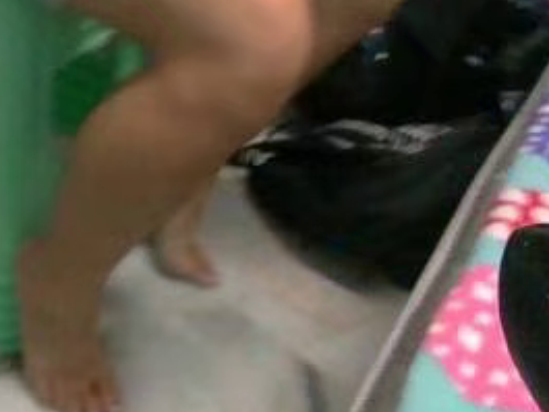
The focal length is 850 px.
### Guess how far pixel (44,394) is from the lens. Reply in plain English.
Roughly 0.966 meters from the viewpoint.

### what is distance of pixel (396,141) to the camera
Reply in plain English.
It's about 1.132 meters away.

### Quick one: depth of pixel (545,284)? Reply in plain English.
Somewhere near 0.097 meters.

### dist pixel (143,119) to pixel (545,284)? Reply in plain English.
0.612 meters

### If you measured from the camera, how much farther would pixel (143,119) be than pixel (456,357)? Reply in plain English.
Close to 0.131 meters.

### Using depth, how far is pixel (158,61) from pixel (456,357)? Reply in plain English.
Around 0.313 meters.

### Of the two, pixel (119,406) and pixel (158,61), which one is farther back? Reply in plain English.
Pixel (119,406) lies farther out.

